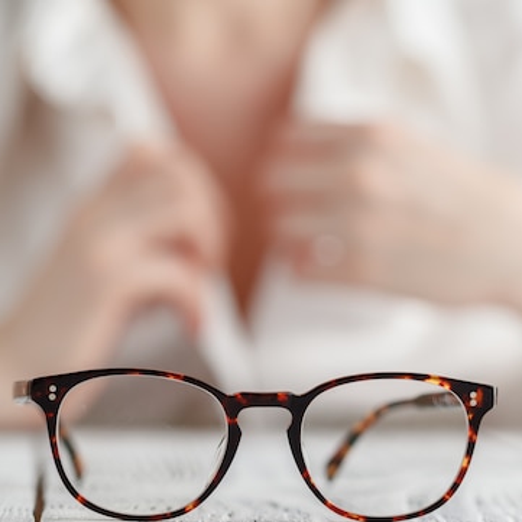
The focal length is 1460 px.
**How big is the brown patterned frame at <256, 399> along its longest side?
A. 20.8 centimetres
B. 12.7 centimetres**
B

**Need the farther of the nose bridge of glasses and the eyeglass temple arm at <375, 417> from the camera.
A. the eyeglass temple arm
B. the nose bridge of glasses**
A

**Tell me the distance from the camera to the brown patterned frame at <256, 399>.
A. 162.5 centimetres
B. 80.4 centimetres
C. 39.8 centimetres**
C

